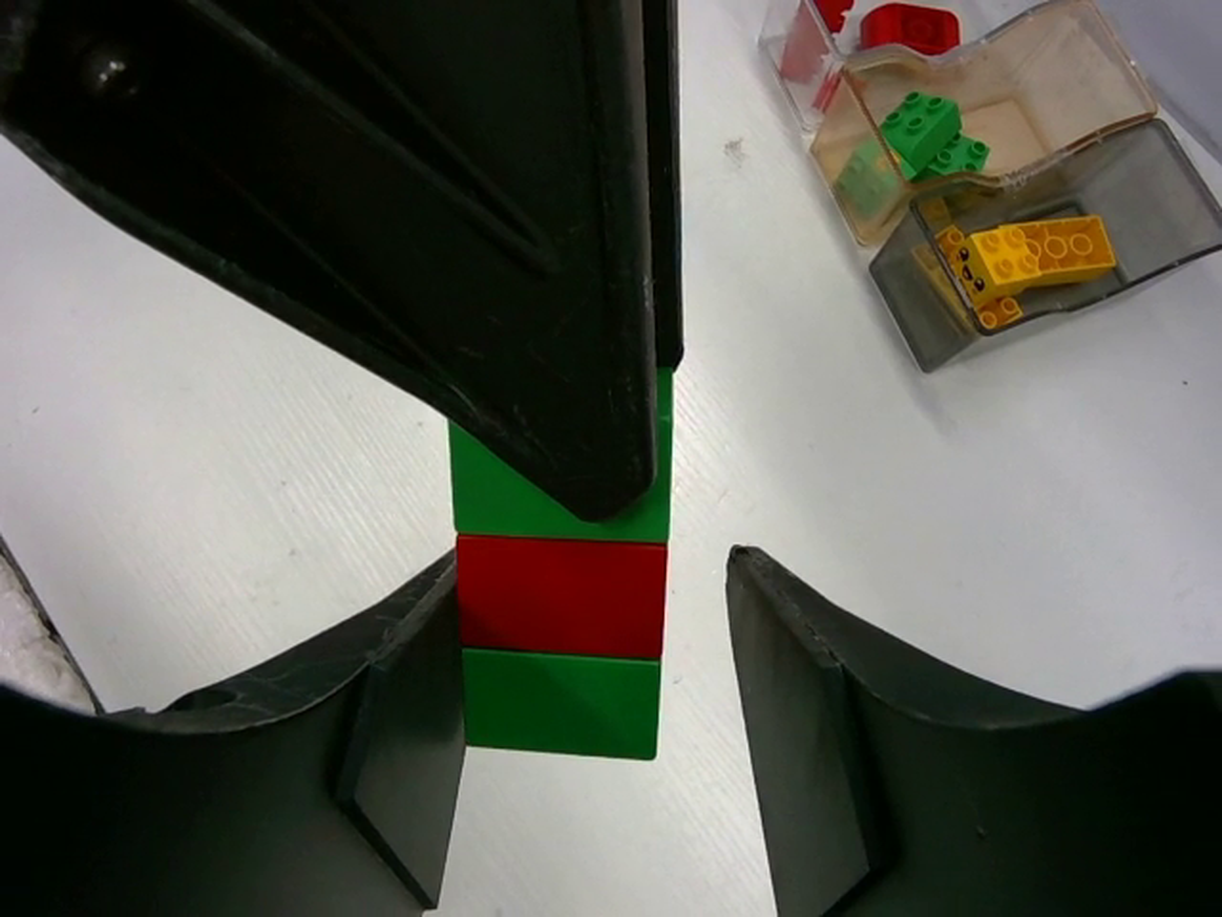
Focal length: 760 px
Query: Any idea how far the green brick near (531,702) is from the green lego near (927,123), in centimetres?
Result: ~41.6 cm
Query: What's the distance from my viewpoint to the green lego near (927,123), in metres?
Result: ~0.416 m
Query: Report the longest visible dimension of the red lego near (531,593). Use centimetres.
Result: ~3.3 cm
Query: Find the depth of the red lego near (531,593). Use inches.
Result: ~4.7 in
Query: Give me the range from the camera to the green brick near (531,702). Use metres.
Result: ~0.125 m
